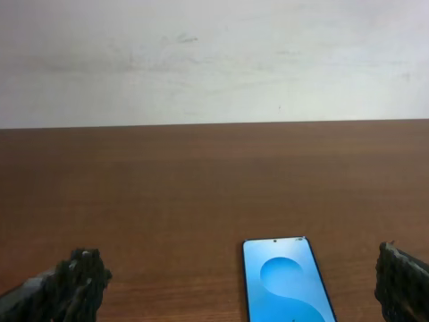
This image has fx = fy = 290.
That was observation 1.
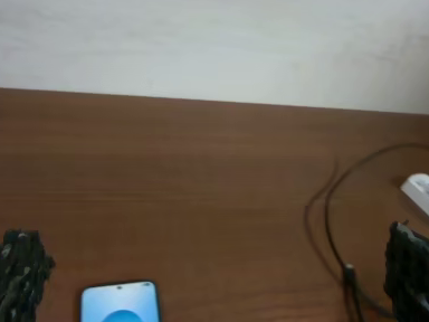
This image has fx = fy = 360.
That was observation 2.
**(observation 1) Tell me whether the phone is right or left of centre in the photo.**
Right

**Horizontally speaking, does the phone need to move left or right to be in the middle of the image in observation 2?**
Right

